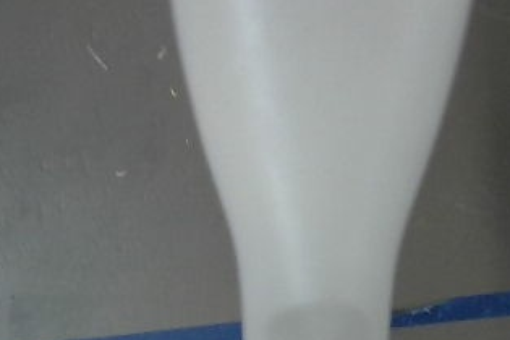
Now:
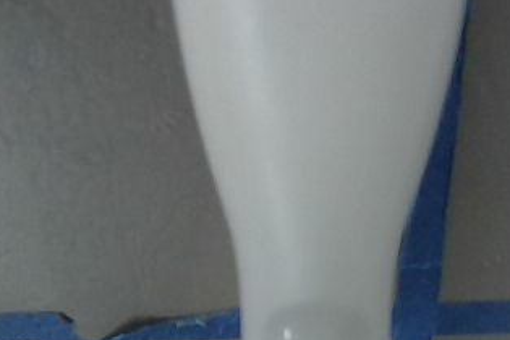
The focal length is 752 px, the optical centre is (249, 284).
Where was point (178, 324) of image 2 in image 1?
[413, 313]
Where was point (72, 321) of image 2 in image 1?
hidden
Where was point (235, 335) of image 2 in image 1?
[449, 319]
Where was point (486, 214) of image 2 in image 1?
out of view
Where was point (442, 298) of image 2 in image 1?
out of view
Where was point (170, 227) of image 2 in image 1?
[410, 244]
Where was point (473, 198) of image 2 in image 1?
out of view
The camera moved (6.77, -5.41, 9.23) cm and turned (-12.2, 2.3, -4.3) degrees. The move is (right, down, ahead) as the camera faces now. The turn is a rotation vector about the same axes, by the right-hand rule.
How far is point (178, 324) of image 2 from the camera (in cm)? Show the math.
Match in image 1: (413, 313)
Lens distortion: small
With the camera's turn undone = (413, 313) rotated by (12.2, -2.3, 4.3) degrees = (387, 163)
Disparity in x = 387 - 178 = 209 px
Pixels from centre = 387 - 249 = 138 px
Depth = (focal length × move right - pixels from centre × move ahead) / disparity = (752 × 6.77 - 138 × 9.23) / 209 = (5091.04 - 1273.74) / 209 = 3817.3 / 209 = 18.3 cm
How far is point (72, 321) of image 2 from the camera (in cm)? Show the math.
Match in image 1: hidden, so can't triangulate
Estimated depth ≈ 18.5 cm
